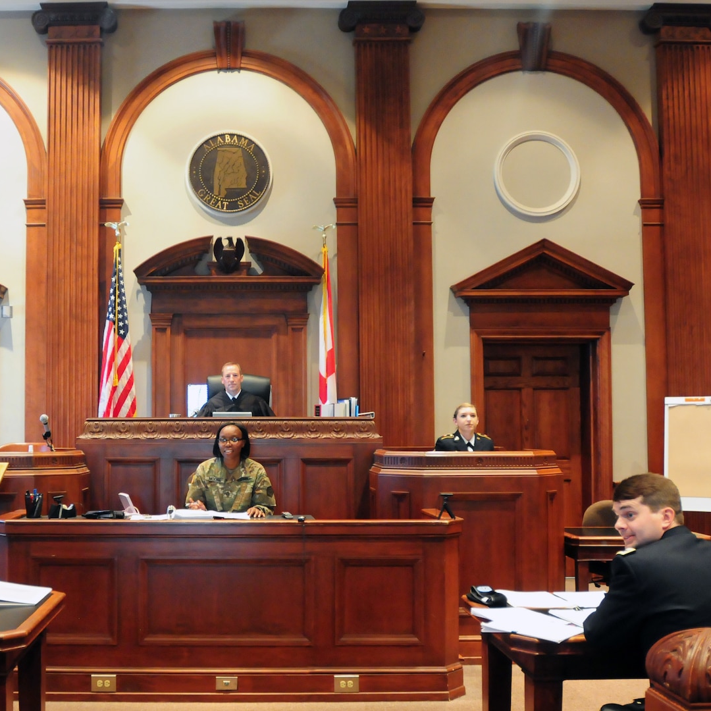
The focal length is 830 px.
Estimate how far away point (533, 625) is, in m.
2.900
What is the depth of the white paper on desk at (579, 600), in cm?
328.9
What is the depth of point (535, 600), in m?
3.266
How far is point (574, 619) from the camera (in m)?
3.061
